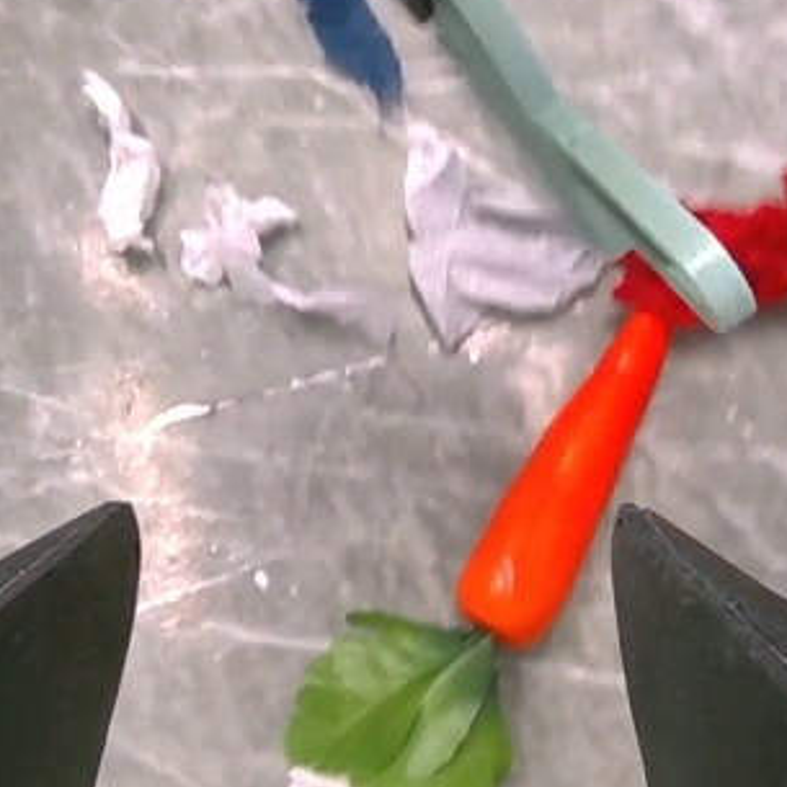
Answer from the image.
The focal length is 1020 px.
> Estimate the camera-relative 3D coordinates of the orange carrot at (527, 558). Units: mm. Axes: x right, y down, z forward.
(49, 61, 415)
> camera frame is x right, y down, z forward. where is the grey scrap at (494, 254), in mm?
(41, -73, 477)
